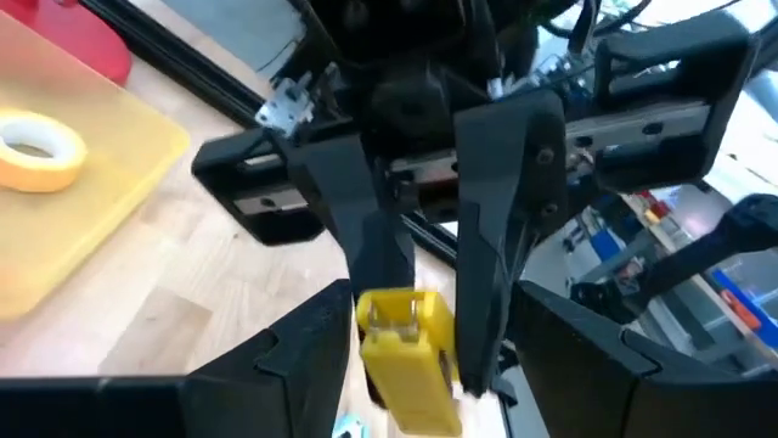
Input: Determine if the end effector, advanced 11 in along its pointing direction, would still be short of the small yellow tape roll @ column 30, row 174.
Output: No
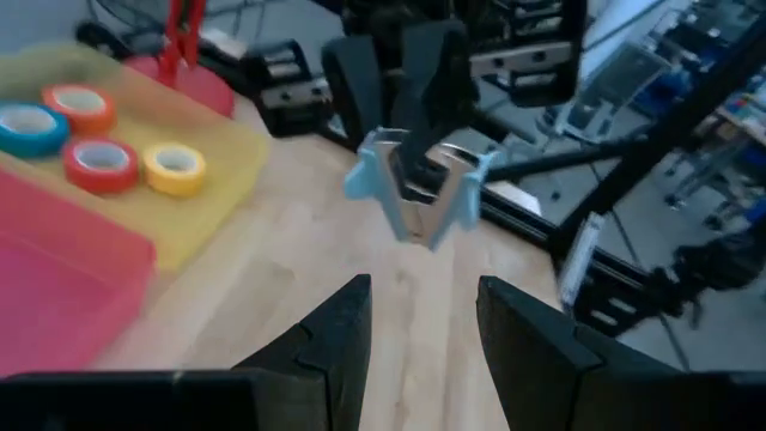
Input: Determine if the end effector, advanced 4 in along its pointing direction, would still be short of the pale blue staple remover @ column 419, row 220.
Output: No
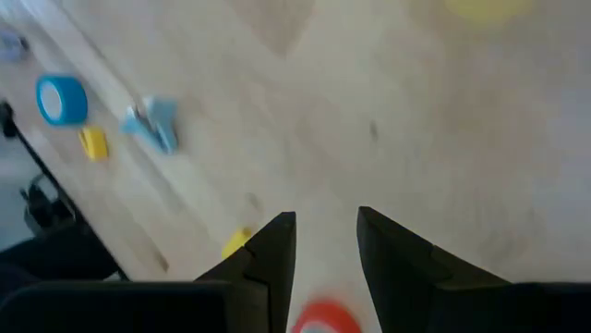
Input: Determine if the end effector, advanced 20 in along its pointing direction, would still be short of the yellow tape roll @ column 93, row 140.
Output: No
